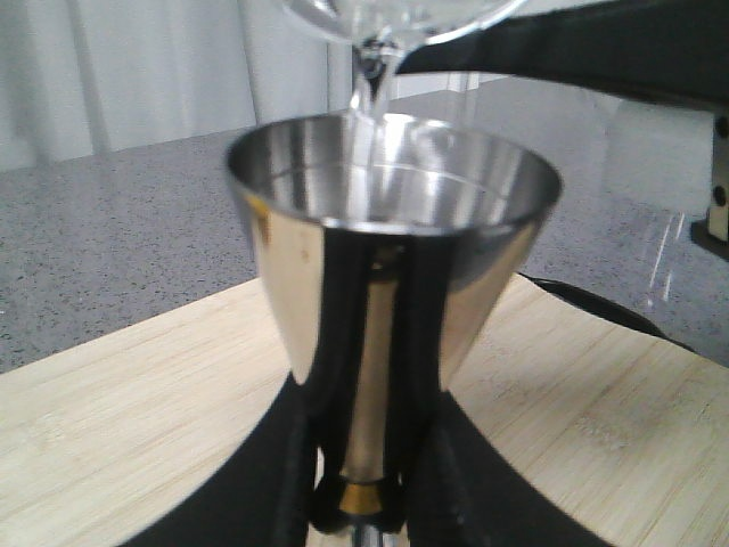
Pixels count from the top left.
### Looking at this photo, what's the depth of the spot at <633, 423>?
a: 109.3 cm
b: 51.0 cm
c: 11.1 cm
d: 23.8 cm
d: 23.8 cm

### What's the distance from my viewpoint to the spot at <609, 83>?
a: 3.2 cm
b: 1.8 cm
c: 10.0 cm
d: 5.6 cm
c: 10.0 cm

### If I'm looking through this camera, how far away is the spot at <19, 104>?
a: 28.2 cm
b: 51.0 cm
b: 51.0 cm

